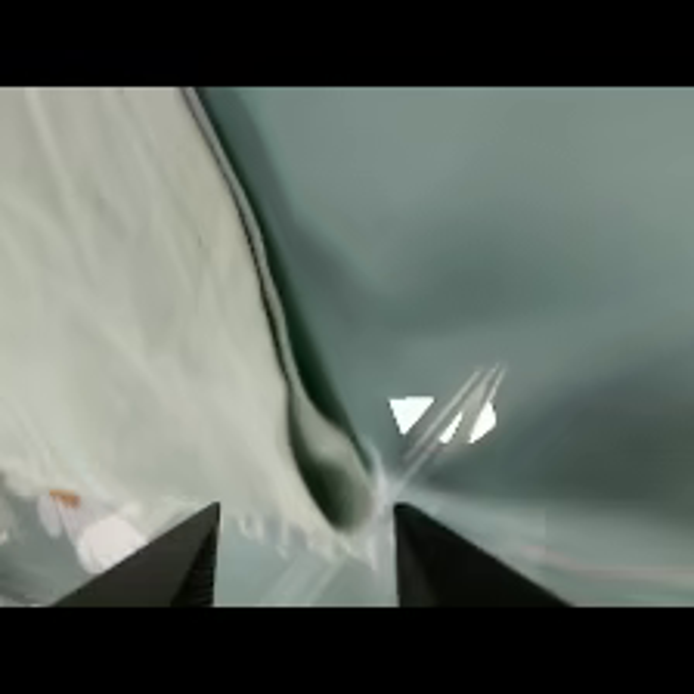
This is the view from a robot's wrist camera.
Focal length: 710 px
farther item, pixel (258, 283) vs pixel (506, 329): Pixel (258, 283)
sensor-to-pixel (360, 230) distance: 15 cm
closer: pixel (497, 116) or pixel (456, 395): Pixel (497, 116)
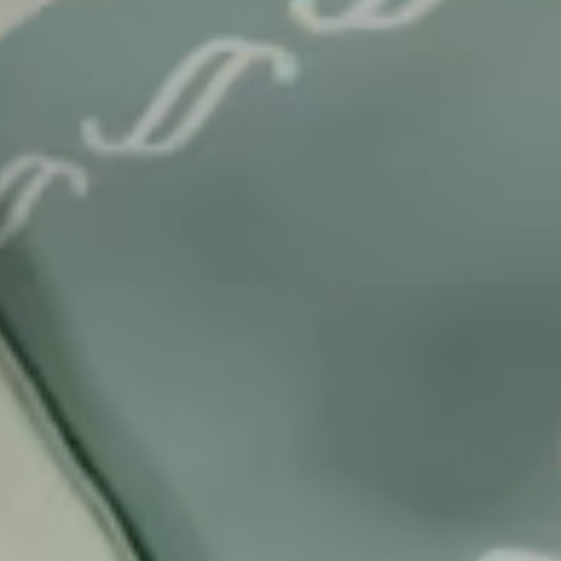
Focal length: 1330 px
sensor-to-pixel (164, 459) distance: 21 cm
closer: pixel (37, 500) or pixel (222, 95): Pixel (222, 95)
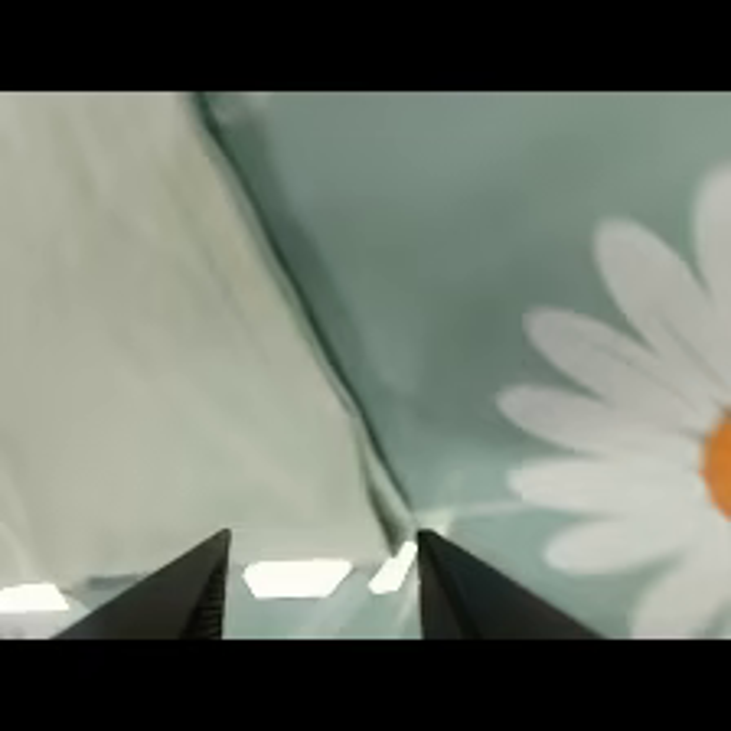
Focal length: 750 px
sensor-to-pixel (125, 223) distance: 21 cm
